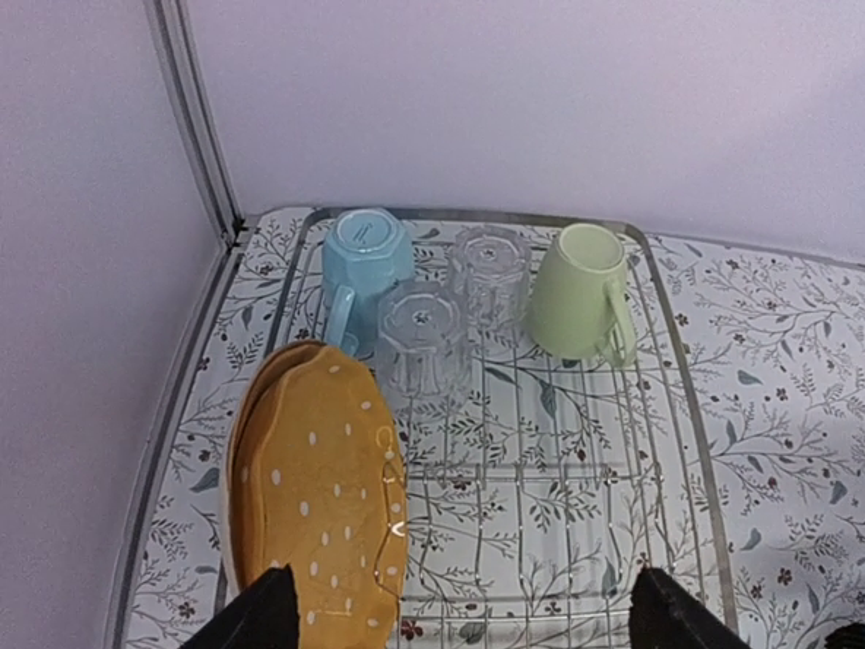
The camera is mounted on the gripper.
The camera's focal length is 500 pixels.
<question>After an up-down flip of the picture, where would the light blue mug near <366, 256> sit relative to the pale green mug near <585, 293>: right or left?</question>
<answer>Left.</answer>
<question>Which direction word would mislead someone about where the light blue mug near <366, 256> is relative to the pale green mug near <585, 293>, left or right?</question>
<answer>Right.</answer>
